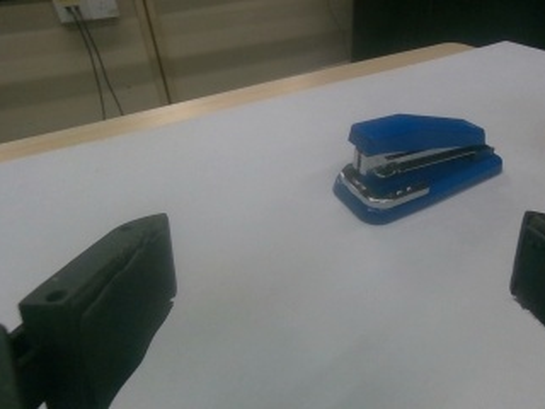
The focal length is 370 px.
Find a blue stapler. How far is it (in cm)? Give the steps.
Position in the image: (423, 155)
Opposite edges: (334, 191), (475, 126)
Span in the image = sqrt((475 - 334)^2 + (191 - 126)^2) = 155 px
Actual span: about 11.6 cm
Depth = focal length * actual span / span in the image = 370 * 11.6 / 155 = 27.7 cm
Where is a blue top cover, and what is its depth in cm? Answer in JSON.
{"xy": [399, 132], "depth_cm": 23.8}
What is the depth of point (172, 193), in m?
0.28
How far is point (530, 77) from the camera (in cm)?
45.3
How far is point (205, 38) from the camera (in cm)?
139.7
